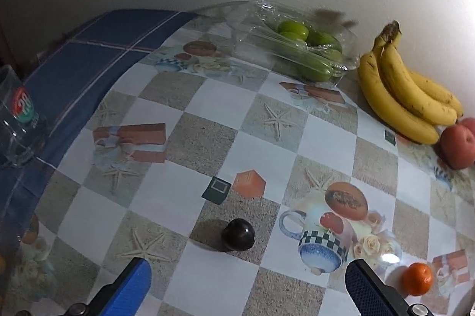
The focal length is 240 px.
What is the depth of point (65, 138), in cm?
22.2
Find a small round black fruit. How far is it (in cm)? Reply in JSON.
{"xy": [237, 234], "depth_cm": 18.5}
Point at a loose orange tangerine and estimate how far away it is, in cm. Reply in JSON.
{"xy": [417, 279], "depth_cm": 17.8}
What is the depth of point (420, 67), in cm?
28.7
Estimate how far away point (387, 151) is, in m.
0.263
